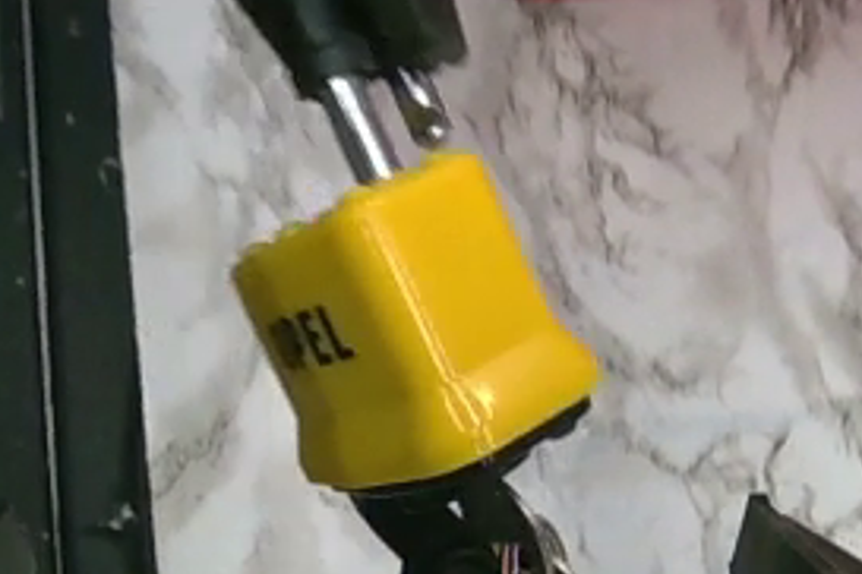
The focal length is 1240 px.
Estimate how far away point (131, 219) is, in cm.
49.6
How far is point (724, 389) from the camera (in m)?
0.491
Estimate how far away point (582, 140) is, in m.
0.523
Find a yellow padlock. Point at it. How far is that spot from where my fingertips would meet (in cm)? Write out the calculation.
Where the fingertips would meet: at (377, 552), depth ≈ 14.9 cm
Yellow padlock: at (424, 357), depth ≈ 14.6 cm
Ahead = object depth − fingertip depth = 14.6 − 14.9 = -0.3 cm
Right of the fingertips ≈ 0.6 cm
Down from the fingertips ≈ -2.3 cm
Distance = √(ahead² + right² + down²) = √((-0.3)² + 0.6² + (-2.3)²) = 2.4 cm
